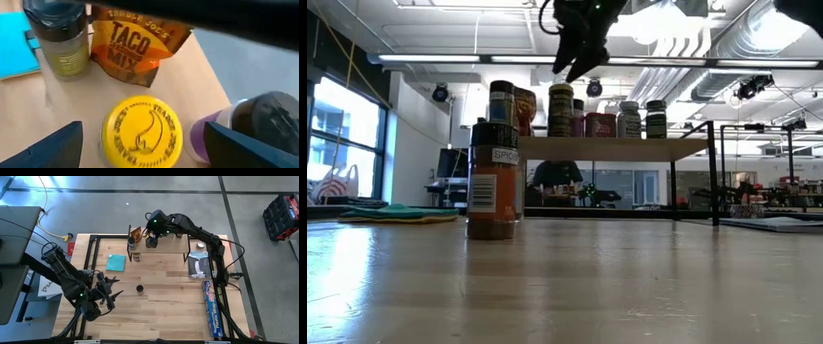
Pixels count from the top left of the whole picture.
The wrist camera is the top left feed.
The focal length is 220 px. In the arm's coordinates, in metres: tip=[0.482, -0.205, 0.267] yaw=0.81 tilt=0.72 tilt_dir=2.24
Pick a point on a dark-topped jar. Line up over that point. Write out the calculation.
Dark-topped jar: pixel (271, 122)
Where the gripper would land: (110, 160)
Offset right in the image: about 0.084 m
Offset up in the image: about 0.009 m
Image right, in the arm's axes = (cos(yaw), sin(yaw)) = (cos(0.81), sin(0.81)) = (0.689, 0.724)
Image up, in the arm's axes = (-sin(yaw), cos(yaw)) = (-0.724, 0.689)
Move = offset right * image right + offset up * image up = 0.084 * (0.689, 0.724) + 0.009 * (-0.724, 0.689) = (0.051, 0.067) m
Goal = tip + move = (0.482, -0.205) + (0.051, 0.067) = (0.533, -0.138) m
Distance to move = sqrt(0.051^2 + 0.067^2) = 0.084 m
Lined up before the move (within 0.02 m)? 0.084 >= 0.02, so no
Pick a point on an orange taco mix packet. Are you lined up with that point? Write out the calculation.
Orange taco mix packet: pixel (136, 42)
Where the gripper would land: (110, 160)
Offset right in the image: about 0.005 m
Offset up in the image: about 0.079 m
Image right, in the arm's axes = (cos(yaw), sin(yaw)) = (cos(0.81), sin(0.81)) = (0.689, 0.724)
Image up, in the arm's axes = (-sin(yaw), cos(yaw)) = (-0.724, 0.689)
Move = offset right * image right + offset up * image up = 0.005 * (0.689, 0.724) + 0.079 * (-0.724, 0.689) = (-0.054, 0.058) m
Goal = tip + move = (0.482, -0.205) + (-0.054, 0.058) = (0.428, -0.147) m
Distance to move = sqrt((-0.054)^2 + 0.058^2) = 0.079 m
Lined up (within 0.02 m)? 0.079 >= 0.02, so no
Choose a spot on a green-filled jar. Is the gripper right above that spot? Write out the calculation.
Green-filled jar: pixel (58, 31)
Where the gripper would land: (110, 160)
Offset right in the image: about -0.053 m
Offset up in the image: about 0.073 m
Image right, in the arm's axes = (cos(yaw), sin(yaw)) = (cos(0.81), sin(0.81)) = (0.689, 0.724)
Image up, in the arm's axes = (-sin(yaw), cos(yaw)) = (-0.724, 0.689)
Move = offset right * image right + offset up * image up = -0.053 * (0.689, 0.724) + 0.073 * (-0.724, 0.689) = (-0.089, 0.012) m
Goal = tip + move = (0.482, -0.205) + (-0.089, 0.012) = (0.393, -0.193) m
Distance to move = sqrt((-0.089)^2 + 0.012^2) = 0.090 m
Lined up (within 0.02 m)? 0.090 >= 0.02, so no
